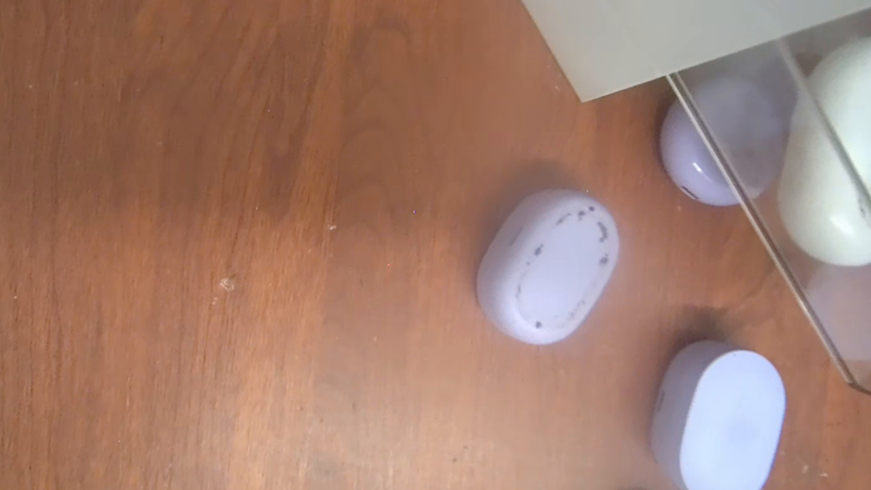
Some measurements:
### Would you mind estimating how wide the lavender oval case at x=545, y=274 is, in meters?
Roughly 0.043 meters.

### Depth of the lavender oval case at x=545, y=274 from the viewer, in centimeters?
Depth: 20.5 centimeters.

